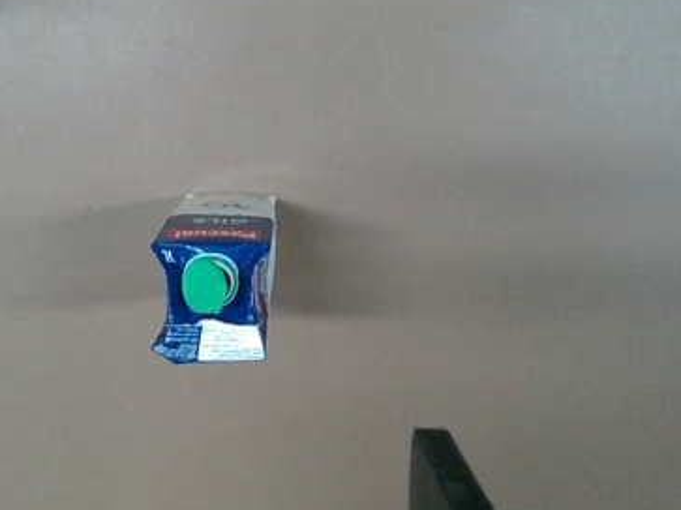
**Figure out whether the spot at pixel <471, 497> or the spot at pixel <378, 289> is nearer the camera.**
The spot at pixel <471, 497>

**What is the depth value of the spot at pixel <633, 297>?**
66.1 centimeters

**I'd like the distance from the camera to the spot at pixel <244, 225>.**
48.3 centimeters

